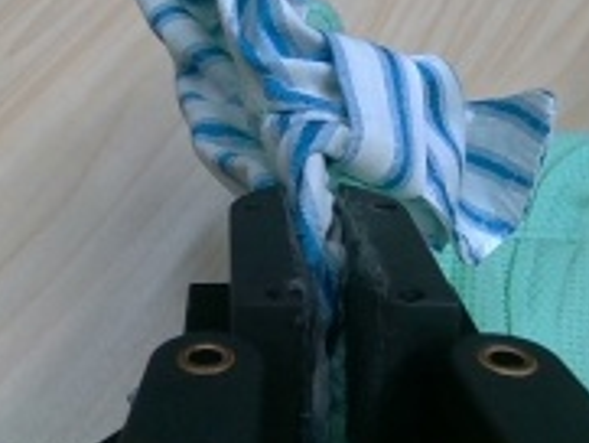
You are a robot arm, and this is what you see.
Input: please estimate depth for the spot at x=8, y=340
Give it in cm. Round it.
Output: 19 cm
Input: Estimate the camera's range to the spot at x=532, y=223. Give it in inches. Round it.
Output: 9 in
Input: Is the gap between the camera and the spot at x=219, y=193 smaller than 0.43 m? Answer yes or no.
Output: yes
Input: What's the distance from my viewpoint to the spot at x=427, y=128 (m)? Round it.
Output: 0.12 m
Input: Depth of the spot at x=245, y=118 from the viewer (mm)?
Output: 130 mm
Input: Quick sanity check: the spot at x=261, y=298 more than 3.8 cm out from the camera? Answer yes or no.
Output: yes
